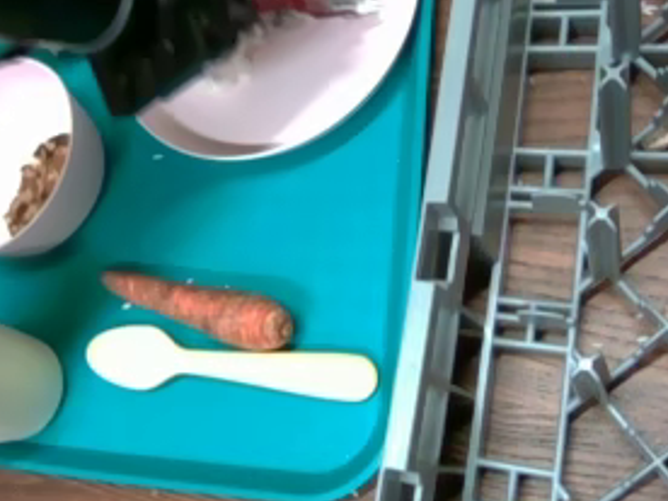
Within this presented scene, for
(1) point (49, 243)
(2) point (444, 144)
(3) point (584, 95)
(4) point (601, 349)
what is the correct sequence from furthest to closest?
(1) point (49, 243) > (3) point (584, 95) > (4) point (601, 349) > (2) point (444, 144)

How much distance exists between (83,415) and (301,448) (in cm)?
13.2

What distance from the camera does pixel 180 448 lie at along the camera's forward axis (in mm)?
406

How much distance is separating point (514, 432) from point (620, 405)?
0.153 feet

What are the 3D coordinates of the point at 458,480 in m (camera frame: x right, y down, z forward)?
(0.055, 0.102, 0.346)

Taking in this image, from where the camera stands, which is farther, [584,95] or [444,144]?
[584,95]

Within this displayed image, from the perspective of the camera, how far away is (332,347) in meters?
0.390

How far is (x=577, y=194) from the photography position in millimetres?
351

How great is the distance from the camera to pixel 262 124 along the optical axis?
43.5 cm

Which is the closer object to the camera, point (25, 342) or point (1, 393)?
point (1, 393)

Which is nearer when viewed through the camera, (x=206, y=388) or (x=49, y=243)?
(x=206, y=388)

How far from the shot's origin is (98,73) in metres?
0.365

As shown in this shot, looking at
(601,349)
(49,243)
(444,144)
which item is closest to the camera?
(444,144)

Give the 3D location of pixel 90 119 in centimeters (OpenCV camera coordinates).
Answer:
(-14.0, -7.5, 45.0)

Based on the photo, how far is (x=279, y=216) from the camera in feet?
1.377

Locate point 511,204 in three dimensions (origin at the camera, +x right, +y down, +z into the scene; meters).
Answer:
(0.081, -0.021, 0.361)

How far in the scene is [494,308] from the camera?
13.82 inches

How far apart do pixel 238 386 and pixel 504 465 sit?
0.142m

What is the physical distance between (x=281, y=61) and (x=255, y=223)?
94 millimetres

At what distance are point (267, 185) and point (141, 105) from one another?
3.55 inches

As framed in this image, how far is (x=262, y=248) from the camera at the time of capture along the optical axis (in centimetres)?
41.8

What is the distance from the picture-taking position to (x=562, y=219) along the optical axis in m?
0.369

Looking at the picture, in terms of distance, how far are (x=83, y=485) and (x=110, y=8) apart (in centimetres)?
25.3
